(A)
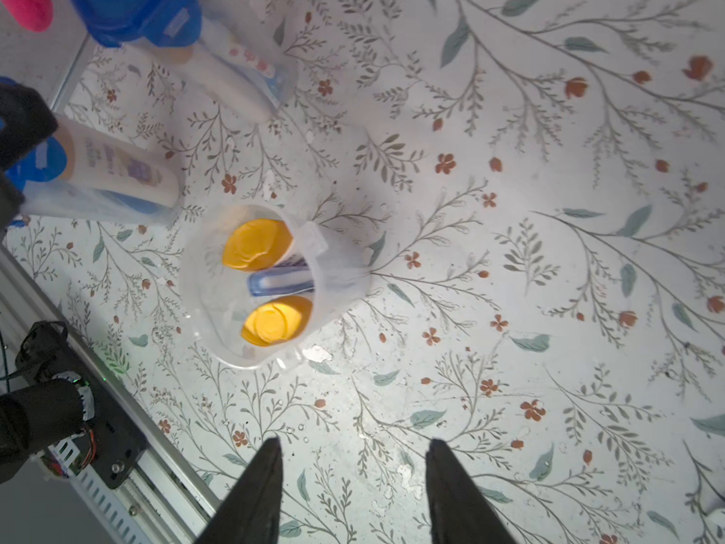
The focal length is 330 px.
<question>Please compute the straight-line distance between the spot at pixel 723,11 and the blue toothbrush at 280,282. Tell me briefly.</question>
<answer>~34.5 cm</answer>
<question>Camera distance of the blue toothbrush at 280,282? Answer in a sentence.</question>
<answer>The blue toothbrush at 280,282 sits about 17.9 cm away.</answer>
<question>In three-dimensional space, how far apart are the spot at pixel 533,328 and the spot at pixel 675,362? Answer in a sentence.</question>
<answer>I'd say 9.6 cm.</answer>
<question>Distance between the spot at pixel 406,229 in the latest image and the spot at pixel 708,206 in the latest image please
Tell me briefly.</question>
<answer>Close to 21.2 cm.</answer>
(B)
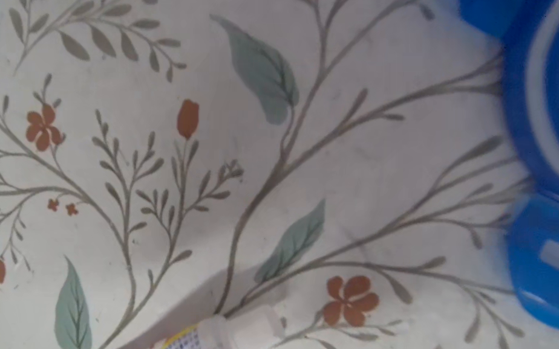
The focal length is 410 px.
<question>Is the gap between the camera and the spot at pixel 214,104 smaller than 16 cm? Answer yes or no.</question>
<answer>yes</answer>
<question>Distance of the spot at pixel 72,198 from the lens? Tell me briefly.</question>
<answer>Looks like 12.3 cm.</answer>
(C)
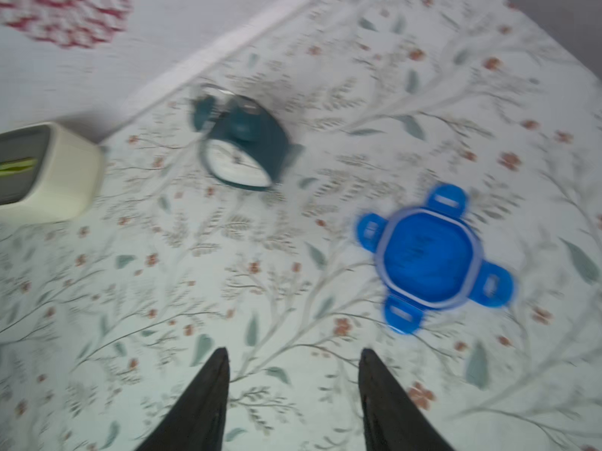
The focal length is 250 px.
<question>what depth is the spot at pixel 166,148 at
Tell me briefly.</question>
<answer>36.6 cm or so.</answer>
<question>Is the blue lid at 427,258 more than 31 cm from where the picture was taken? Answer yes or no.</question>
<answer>no</answer>
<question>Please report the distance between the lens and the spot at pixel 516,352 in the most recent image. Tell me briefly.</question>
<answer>Depth: 20.2 cm.</answer>
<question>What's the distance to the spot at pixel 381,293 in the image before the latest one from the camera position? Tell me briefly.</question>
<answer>12.5 cm, roughly.</answer>
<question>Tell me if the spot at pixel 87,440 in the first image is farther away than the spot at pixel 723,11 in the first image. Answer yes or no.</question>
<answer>yes</answer>
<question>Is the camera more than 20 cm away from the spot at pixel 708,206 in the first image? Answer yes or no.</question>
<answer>yes</answer>
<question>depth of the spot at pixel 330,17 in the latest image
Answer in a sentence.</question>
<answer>It's about 34.6 cm away.</answer>
